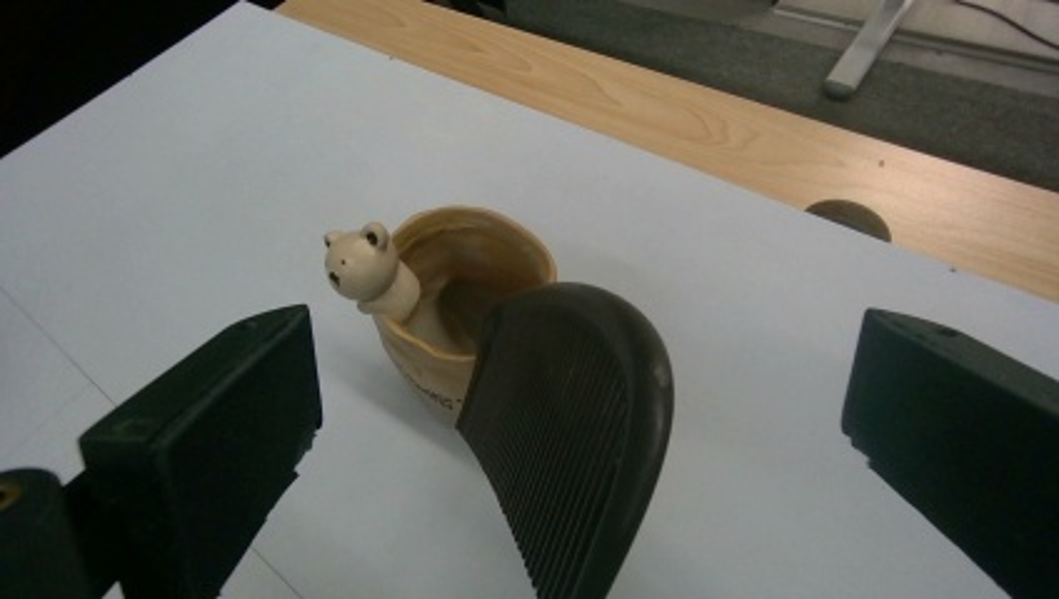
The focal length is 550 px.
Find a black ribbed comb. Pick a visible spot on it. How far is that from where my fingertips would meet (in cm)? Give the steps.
Where the fingertips would meet: at (571, 330), depth: about 11.2 cm
Black ribbed comb: at (573, 433), depth: about 9.7 cm
Ahead = object depth - fingertip depth = 9.7 - 11.2 = -1.5 cm
Right of the fingertips: about -0.1 cm
Down from the fingertips: about 1.7 cm
Total distance = sqrt(ahead^2 + right^2 + down^2) = sqrt((-1.5)^2 + (-0.1)^2 + 1.7^2) = 2.3 cm
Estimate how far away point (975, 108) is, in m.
1.25
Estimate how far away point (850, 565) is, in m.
0.21
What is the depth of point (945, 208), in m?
0.32
